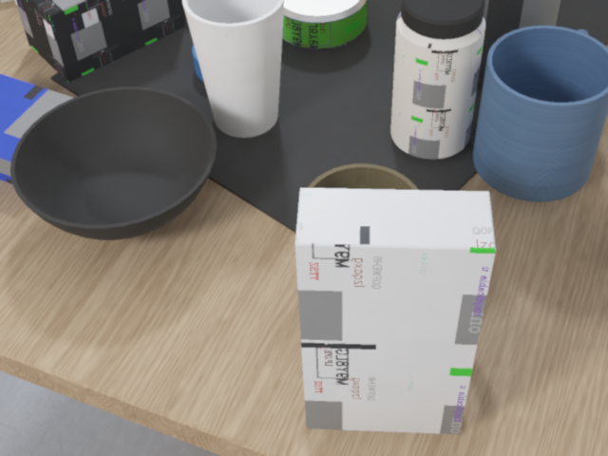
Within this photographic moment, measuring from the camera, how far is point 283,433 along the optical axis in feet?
1.731

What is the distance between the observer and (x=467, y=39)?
1.950 feet

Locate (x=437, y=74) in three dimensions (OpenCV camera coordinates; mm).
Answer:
(91, -105, 607)

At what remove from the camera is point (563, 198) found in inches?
25.33

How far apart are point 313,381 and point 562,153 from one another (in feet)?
0.813

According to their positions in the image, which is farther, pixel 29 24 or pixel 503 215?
pixel 29 24

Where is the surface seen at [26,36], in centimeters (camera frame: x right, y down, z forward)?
(-25.0, -17.2, 80.1)

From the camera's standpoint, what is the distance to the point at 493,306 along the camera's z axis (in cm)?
58.5

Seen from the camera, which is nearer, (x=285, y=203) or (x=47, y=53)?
(x=285, y=203)

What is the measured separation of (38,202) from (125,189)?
0.067 metres

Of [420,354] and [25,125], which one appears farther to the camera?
[25,125]

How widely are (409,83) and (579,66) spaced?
126 millimetres

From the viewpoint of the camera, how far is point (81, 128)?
66.9 centimetres

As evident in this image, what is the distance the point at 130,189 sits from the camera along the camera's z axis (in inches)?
25.90

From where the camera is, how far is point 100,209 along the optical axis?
2.117 ft

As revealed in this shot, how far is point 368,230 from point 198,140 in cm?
27.4

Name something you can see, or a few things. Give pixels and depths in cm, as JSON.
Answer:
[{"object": "box", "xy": [390, 305], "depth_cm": 43.4}, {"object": "jar", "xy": [436, 75], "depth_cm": 60.8}]

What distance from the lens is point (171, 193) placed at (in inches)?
25.71
